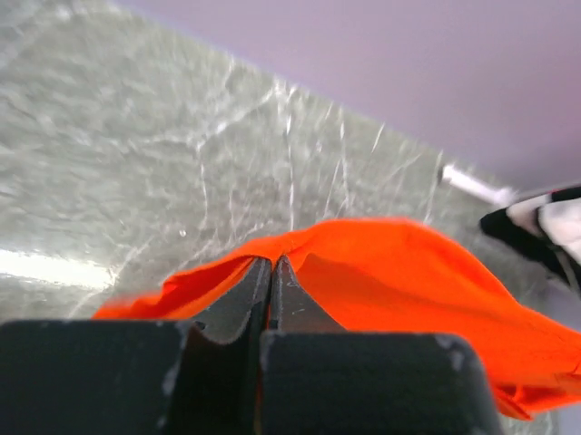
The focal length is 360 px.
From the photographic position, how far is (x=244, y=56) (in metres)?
0.520

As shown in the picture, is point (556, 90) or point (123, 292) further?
point (556, 90)

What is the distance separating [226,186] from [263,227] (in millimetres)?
74

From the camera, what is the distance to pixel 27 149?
37.0 cm

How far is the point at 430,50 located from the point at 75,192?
47.4 centimetres

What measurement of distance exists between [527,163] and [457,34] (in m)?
0.385

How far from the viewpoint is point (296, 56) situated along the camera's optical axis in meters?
0.510

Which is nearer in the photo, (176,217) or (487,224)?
(176,217)

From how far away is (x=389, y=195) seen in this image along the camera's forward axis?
0.603 m

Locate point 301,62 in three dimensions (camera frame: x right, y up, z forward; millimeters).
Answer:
(18, 231, 518)

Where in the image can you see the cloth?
(408,271)

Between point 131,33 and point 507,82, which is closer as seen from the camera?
point 131,33

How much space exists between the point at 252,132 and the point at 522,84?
395 millimetres

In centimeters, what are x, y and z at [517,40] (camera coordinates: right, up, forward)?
(28.6, 22.5, 43.9)

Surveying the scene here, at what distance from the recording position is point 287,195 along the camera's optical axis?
50.8 centimetres

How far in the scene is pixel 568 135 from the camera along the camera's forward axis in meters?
0.600

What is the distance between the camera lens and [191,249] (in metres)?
0.427

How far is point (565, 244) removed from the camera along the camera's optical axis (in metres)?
0.490
